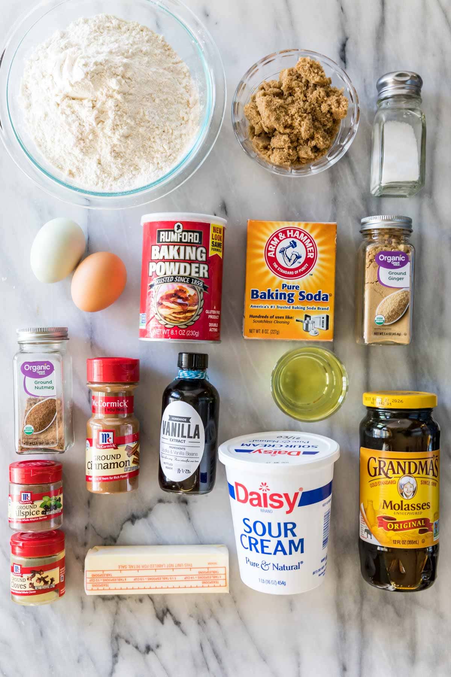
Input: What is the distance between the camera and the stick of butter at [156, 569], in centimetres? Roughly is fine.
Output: About 58 centimetres.
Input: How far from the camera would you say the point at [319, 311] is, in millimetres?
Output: The camera is 582 millimetres from the point at [319, 311].
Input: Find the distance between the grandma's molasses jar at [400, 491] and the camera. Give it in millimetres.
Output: About 550 millimetres.
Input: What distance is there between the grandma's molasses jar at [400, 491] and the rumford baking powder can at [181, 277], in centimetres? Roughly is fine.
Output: roughly 24 centimetres
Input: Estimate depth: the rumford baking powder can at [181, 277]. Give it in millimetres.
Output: About 544 millimetres.
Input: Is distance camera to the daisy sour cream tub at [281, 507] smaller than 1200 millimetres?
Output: yes
